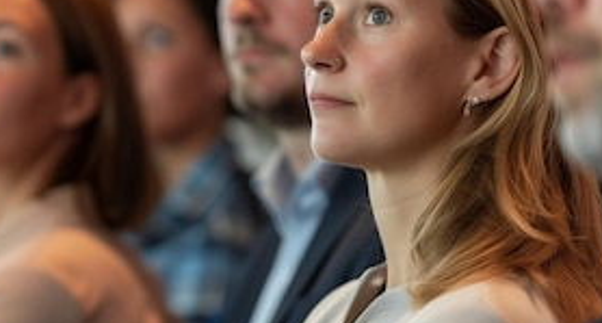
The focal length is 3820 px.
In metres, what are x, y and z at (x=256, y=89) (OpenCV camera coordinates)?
(-0.05, -0.08, 4.46)

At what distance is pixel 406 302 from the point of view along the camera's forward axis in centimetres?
331

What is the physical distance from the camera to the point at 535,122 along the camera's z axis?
130 inches

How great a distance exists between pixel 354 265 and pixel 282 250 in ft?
1.97

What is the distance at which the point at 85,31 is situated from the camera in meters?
5.24

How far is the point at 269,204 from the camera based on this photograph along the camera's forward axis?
460cm

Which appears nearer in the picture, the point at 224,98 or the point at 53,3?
the point at 53,3

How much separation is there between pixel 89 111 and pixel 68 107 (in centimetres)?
3

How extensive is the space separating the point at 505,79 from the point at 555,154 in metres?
0.08

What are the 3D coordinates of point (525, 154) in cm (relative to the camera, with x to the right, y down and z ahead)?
(19, -1, 329)

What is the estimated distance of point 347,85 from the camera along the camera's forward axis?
131 inches

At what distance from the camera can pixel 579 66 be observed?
7.95 feet

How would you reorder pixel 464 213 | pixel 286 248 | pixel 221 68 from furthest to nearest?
pixel 221 68
pixel 286 248
pixel 464 213

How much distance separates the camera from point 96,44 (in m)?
5.23

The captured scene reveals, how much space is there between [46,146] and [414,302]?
6.76 feet

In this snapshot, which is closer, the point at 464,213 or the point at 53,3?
the point at 464,213

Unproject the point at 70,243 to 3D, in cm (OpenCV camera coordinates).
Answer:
(-29, 10, 486)

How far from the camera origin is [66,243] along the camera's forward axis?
4.85 metres

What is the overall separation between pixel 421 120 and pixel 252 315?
1156mm

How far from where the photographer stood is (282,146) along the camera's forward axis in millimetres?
4632

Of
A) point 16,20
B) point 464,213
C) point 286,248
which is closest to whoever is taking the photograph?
point 464,213

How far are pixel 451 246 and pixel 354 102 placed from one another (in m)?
0.16

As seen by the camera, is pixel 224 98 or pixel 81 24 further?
pixel 224 98
